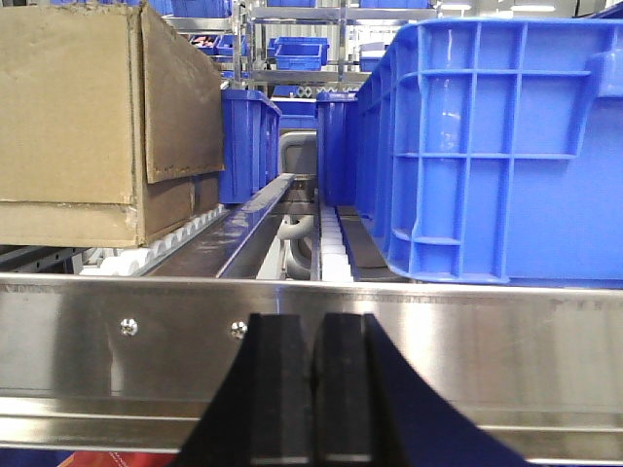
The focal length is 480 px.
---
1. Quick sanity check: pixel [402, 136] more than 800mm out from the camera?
No
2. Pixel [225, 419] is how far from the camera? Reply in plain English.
From the viewpoint of this photo, pixel [225, 419] is 77mm away.
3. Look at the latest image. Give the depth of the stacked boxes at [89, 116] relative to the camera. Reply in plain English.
The camera sees the stacked boxes at [89, 116] at a depth of 398mm.
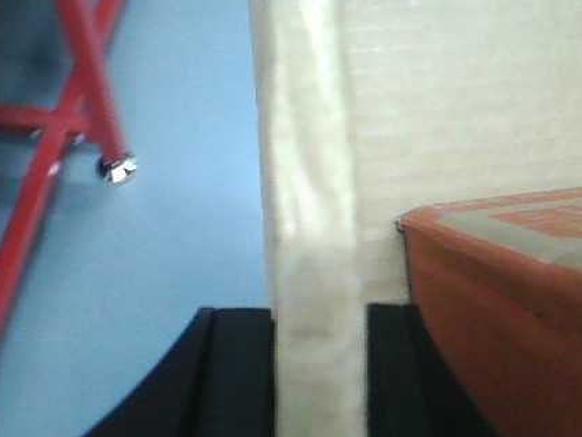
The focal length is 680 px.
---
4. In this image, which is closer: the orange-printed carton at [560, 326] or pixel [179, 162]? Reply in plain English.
Measured from the camera, the closer of the orange-printed carton at [560, 326] and pixel [179, 162] is the orange-printed carton at [560, 326].
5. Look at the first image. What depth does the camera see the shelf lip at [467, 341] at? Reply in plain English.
The shelf lip at [467, 341] lies at roughly 263mm from the camera.
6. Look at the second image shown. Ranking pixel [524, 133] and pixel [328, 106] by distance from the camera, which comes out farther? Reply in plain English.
Between pixel [328, 106] and pixel [524, 133], the one that lies farther from the camera is pixel [524, 133].
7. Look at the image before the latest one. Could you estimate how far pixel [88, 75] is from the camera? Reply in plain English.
From the lens, pixel [88, 75] is about 393mm away.
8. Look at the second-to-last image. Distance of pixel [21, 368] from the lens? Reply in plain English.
From where the picture was taken, pixel [21, 368] is about 255mm away.
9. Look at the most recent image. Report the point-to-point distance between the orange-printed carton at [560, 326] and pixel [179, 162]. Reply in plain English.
Straight-line distance, the orange-printed carton at [560, 326] to pixel [179, 162]: 913mm.
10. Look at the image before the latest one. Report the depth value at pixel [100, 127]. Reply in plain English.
Pixel [100, 127] lies at roughly 401mm from the camera.
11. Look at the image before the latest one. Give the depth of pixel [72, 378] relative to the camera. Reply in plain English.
The camera is separated from pixel [72, 378] by 261mm.
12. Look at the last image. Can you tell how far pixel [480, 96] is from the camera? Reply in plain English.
Seen from the camera, pixel [480, 96] lies at a depth of 257mm.
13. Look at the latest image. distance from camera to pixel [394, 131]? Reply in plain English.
Pixel [394, 131] appears at a camera distance of 254mm.
